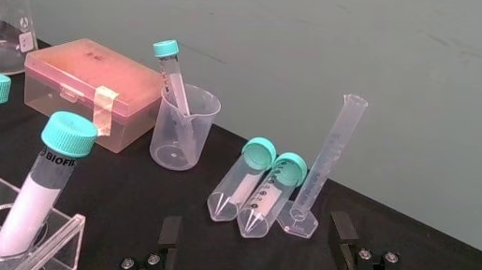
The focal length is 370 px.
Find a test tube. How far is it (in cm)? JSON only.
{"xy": [241, 180], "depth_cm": 35.3}
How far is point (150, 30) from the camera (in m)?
0.756
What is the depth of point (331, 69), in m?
0.644
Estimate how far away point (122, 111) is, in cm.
32.8
